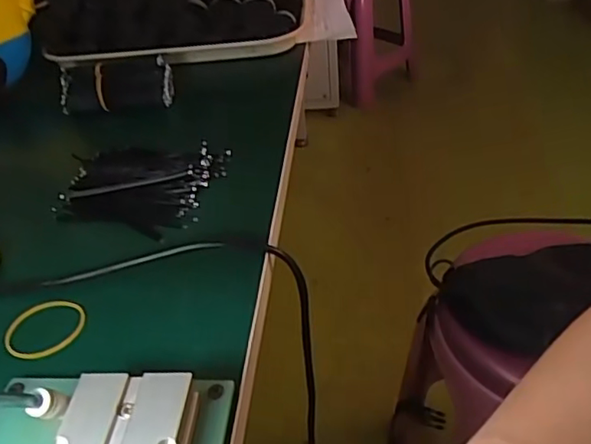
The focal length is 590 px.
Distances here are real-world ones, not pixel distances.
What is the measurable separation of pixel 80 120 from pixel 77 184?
14.2 cm

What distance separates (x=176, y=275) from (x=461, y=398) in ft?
1.584

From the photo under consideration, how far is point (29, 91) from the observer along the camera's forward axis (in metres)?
0.640

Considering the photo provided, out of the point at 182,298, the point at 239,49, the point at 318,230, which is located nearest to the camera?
the point at 182,298

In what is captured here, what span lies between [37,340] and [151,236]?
3.99 inches

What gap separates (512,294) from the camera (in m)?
0.663

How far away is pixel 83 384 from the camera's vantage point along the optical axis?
27.7 centimetres

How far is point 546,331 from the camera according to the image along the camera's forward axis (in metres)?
0.632

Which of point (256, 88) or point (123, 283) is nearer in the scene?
point (123, 283)

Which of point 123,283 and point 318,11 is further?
point 318,11

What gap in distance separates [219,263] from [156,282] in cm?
4.0

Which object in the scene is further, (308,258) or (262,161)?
(308,258)

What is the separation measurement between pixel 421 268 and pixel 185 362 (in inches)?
49.07

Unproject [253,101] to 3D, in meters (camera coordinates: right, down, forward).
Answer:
(-0.050, -0.142, 0.694)

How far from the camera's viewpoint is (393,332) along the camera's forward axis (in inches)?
58.85

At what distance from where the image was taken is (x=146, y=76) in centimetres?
56.8

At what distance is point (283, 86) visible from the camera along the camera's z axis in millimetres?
688

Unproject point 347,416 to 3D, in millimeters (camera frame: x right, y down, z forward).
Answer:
(95, 352, 1062)

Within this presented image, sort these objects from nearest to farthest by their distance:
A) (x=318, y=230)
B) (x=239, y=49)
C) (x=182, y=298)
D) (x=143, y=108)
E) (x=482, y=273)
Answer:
(x=182, y=298) → (x=143, y=108) → (x=239, y=49) → (x=482, y=273) → (x=318, y=230)

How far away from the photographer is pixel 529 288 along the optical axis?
2.180 feet

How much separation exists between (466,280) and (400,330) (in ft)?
2.772

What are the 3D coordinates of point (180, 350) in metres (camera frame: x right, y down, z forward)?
(-0.066, 0.073, 0.335)

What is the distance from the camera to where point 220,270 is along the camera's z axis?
0.364 meters
